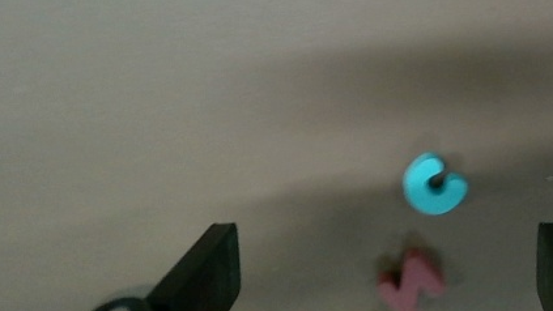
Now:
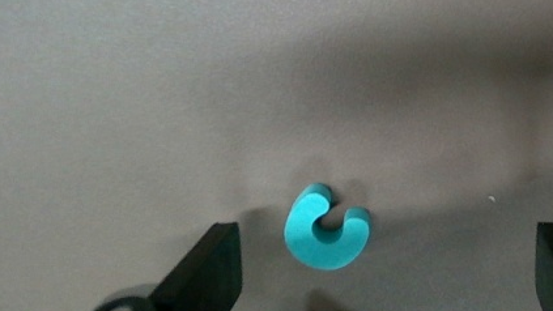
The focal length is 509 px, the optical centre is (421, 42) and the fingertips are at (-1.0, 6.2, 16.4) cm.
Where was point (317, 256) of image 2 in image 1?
[424, 204]
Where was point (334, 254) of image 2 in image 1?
[437, 203]
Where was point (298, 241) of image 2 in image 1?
[413, 191]
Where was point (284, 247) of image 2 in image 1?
[399, 195]
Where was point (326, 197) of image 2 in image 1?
[440, 162]
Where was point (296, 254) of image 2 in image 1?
[409, 200]
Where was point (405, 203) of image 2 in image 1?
[498, 170]
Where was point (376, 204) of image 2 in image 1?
[473, 170]
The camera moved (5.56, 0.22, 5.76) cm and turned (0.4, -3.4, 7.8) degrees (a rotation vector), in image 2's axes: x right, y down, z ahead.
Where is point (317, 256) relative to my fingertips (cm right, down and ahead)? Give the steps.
Match in image 1: (424, 204)
Lens distortion: small
Without the rotation = (424, 204) rotated by (-0.4, 3.4, -7.8) degrees = (477, 204)
Parallax in x = 477 − 317 = 160 px
Pixels from centre = 477 − 421 = 56 px
Depth = (focal length × move right − pixels from centre × move ahead) ÷ parallax = (509 × 5.56 − 56 × 5.76) ÷ 160 = (2830.04 − 322.56) ÷ 160 = 2507.48 ÷ 160 = 15.7 cm
Right of the camera = (x − centre x) × depth ÷ focal length = (317 − 421) × 15.7 ÷ 509 = -3.2 cm
Down from the camera = (y − centre y) × depth ÷ focal length = (256 − 42) × 15.7 ÷ 509 = 6.6 cm
From the fingertips = (right, down, depth) − fingertips = (-3.2, 6.6, 15.7) − (-1.0, 6.2, 16.4) = (-2.2, 0.4, -0.7) cm
Between the fingers? maybe
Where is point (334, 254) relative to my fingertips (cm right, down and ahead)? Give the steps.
Match in image 1: (437, 203)
Lens distortion: small
Without the rotation = (437, 203) rotated by (-0.4, 3.4, -7.8) degrees = (489, 202)
Parallax in x = 489 − 334 = 155 px
Pixels from centre = 489 − 421 = 68 px
Depth = (focal length × move right − pixels from centre × move ahead) ÷ parallax = (509 × 5.56 − 68 × 5.76) ÷ 155 = (2830.04 − 391.68) ÷ 155 = 2438.36 ÷ 155 = 15.7 cm
Right of the camera = (x − centre x) × depth ÷ focal length = (334 − 421) × 15.7 ÷ 509 = -2.7 cm
Down from the camera = (y − centre y) × depth ÷ focal length = (254 − 42) × 15.7 ÷ 509 = 6.5 cm
From the fingertips = (right, down, depth) − fingertips = (-2.7, 6.5, 15.7) − (-1.0, 6.2, 16.4) = (-1.7, 0.3, -0.7) cm
Between the fingers? yes
